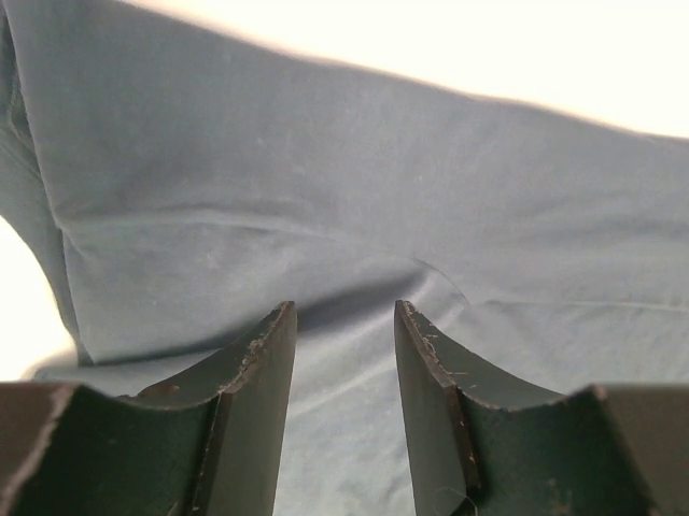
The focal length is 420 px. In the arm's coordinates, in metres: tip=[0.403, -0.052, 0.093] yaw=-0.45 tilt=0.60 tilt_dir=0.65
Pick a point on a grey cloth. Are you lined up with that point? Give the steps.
Grey cloth: at (228, 177)
Going straight down, the gripper lands at: (298, 247)
Error right in the picture ≈ -0.032 m
Error up in the picture ≈ 0.038 m
Picture right, in the arm's axes = (cos(yaw), sin(yaw)) = (cos(-0.45), sin(-0.45)) = (0.900, -0.435)
Picture up, in the arm's axes = (-sin(yaw), cos(yaw)) = (0.435, 0.900)
Move = error right × picture right + error up × picture up = -0.032 × (0.900, -0.435) + 0.038 × (0.435, 0.900) = (-0.012, 0.048) m
New position = tip + move = (0.403, -0.052) + (-0.012, 0.048) = (0.391, -0.004) m
Length of the move = √((-0.012)² + 0.048²) = 0.049 m
Lined up (within 0.02 m)? 0.049 ≥ 0.02, so no
